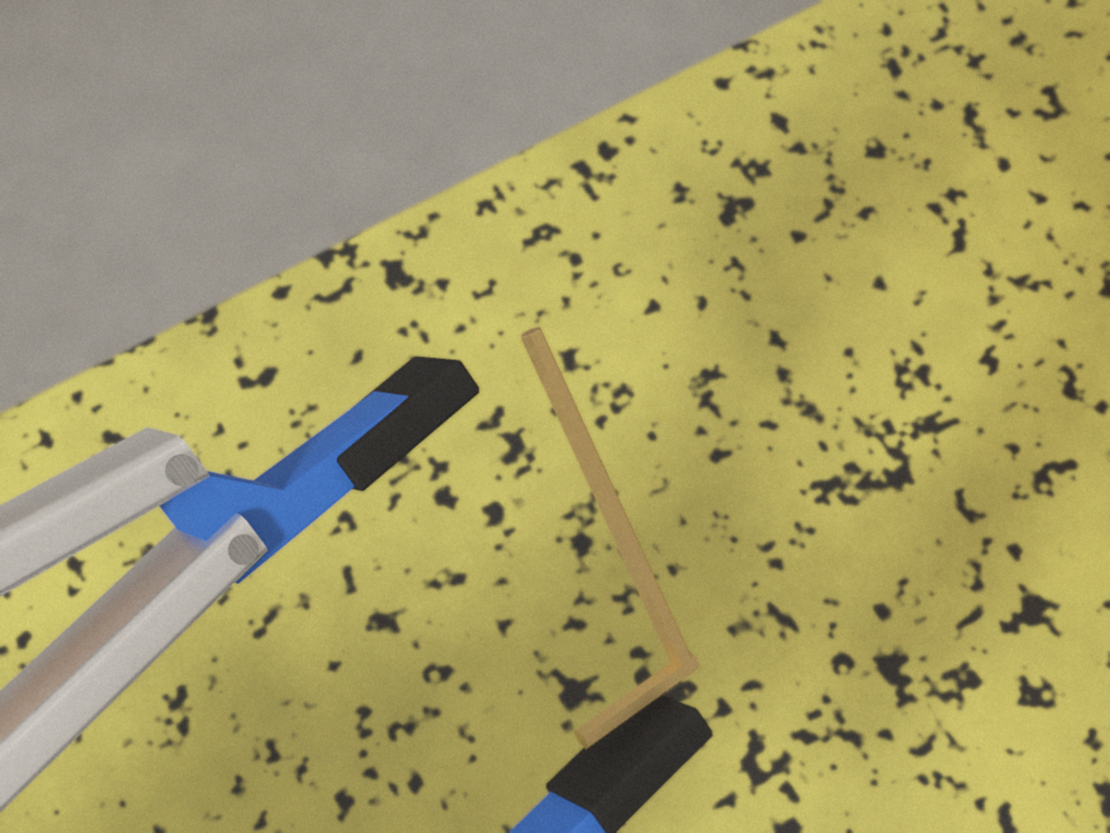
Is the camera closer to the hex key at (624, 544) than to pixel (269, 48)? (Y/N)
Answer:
Y
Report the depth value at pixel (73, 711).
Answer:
10 inches
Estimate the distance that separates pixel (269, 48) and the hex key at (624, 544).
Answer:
57 inches
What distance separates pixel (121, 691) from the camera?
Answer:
10 inches
